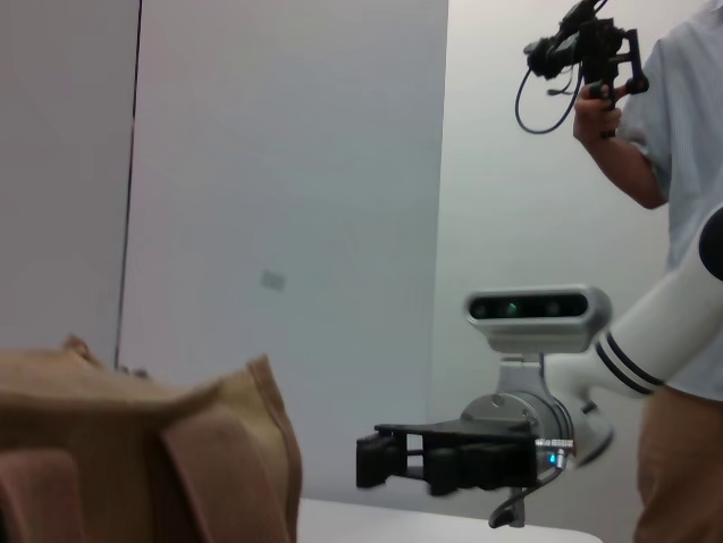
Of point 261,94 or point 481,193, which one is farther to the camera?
point 481,193

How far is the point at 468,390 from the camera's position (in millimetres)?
1956

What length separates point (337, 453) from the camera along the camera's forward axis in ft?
2.83

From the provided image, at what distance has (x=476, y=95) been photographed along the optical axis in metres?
2.01

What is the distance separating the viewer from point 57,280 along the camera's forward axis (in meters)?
0.77

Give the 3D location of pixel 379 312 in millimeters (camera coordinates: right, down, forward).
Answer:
(23, 51, 855)

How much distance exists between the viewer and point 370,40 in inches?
33.61

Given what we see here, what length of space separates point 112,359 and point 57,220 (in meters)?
0.21

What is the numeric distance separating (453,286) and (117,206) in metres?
1.29

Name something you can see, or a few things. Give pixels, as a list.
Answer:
- person [680,225]

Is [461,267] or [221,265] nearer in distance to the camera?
[221,265]

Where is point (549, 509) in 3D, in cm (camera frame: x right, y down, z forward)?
(54.4, 68.8, 201.7)

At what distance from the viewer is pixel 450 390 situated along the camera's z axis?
1965 millimetres

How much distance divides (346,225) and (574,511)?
59.47 inches

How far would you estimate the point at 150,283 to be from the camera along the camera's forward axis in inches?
35.30

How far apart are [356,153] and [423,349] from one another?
0.837 ft

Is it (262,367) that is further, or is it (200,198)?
(200,198)

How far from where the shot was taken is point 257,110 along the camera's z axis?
875mm
